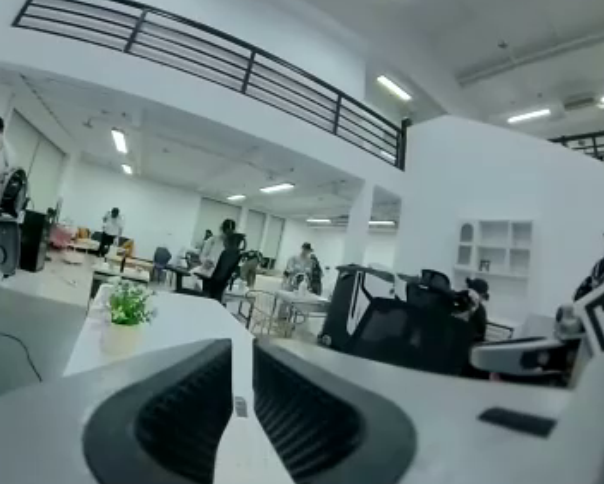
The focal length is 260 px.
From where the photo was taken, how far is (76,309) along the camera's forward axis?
228.5 cm

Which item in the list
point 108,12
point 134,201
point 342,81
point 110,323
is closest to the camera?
point 110,323

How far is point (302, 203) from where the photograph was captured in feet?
19.724

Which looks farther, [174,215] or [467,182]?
[174,215]

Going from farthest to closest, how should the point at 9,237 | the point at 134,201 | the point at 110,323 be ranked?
the point at 134,201, the point at 9,237, the point at 110,323

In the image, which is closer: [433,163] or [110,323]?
[110,323]

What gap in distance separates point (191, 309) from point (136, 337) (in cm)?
51.2

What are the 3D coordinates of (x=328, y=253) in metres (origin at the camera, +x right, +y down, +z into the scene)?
(0.680, 0.287, 6.748)

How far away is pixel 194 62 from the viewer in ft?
7.985

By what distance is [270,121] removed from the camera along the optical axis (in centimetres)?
294.2

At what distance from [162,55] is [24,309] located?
3323 mm

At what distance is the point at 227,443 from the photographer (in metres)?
0.374

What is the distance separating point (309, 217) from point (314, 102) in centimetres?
313.0

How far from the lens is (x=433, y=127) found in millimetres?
4032

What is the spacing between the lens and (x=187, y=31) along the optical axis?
94.02 inches

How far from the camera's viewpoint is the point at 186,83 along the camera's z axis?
2321 millimetres

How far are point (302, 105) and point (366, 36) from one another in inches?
82.11

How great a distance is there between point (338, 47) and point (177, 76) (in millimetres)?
3067

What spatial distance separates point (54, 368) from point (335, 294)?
9.864 ft

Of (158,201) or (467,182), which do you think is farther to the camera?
(158,201)

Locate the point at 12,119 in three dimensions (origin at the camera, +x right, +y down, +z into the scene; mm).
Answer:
(-4321, -1789, 2080)

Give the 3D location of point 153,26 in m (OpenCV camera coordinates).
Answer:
(-1.685, -2.638, 2.132)

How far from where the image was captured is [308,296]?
364.0 cm
